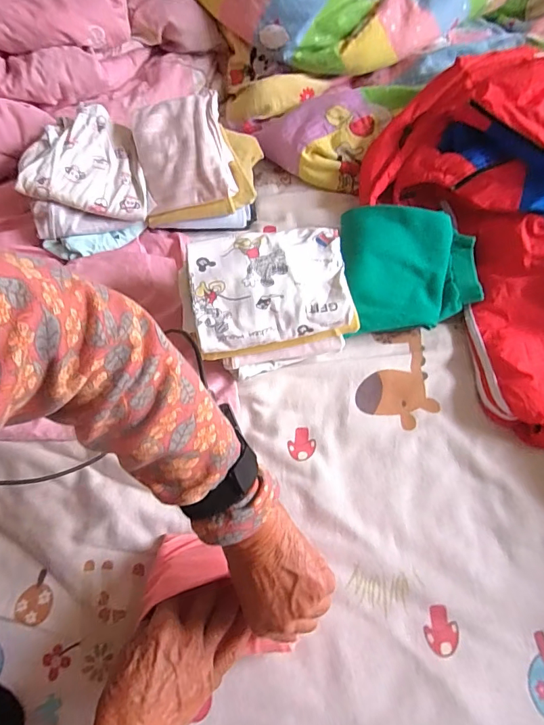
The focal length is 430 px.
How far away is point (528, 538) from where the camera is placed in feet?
1.555

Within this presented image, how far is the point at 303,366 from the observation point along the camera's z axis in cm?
57.3

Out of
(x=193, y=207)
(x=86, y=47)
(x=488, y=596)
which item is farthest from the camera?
(x=86, y=47)

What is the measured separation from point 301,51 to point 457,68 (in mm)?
271

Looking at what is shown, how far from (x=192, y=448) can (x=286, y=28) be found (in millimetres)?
793

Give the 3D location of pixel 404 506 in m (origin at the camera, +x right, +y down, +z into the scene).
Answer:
(0.152, 0.166, 0.488)

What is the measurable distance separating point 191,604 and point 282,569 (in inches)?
4.56

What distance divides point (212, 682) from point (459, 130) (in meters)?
0.756

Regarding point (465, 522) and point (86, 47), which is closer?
point (465, 522)

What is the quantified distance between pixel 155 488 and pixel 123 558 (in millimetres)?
223

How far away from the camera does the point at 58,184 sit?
57.8cm

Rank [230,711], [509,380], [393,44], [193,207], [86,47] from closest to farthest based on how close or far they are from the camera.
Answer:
[230,711], [509,380], [193,207], [86,47], [393,44]

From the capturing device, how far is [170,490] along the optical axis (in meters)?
0.293

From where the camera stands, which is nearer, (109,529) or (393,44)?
(109,529)

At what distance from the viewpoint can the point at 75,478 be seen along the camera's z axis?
49.7 centimetres

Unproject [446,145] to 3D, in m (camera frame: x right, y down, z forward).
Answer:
(0.267, -0.331, 0.651)

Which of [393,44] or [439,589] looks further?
[393,44]

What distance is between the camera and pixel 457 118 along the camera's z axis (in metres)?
0.636

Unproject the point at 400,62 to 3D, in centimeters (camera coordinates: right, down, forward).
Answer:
(24.4, -56.9, 80.7)

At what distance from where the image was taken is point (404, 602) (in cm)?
44.6

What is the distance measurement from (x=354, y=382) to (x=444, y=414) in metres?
0.121

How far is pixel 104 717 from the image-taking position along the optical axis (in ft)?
1.056

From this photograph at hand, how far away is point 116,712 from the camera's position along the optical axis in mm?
324
